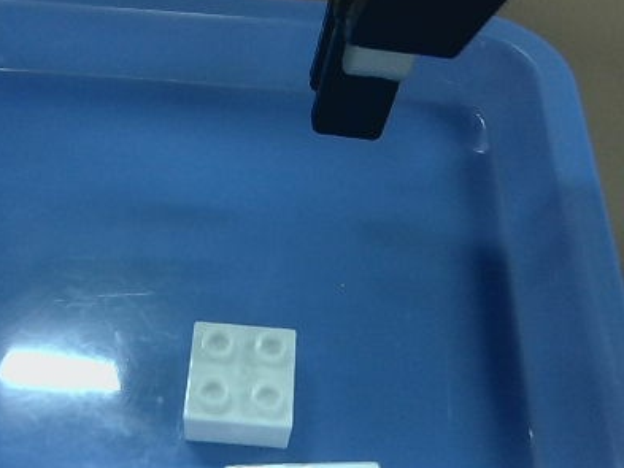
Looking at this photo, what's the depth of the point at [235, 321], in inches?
9.8

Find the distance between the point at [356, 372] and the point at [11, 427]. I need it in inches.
4.4

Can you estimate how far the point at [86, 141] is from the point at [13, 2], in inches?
2.5

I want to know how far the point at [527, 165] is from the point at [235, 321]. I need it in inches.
4.8

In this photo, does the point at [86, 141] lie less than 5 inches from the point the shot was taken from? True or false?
False.

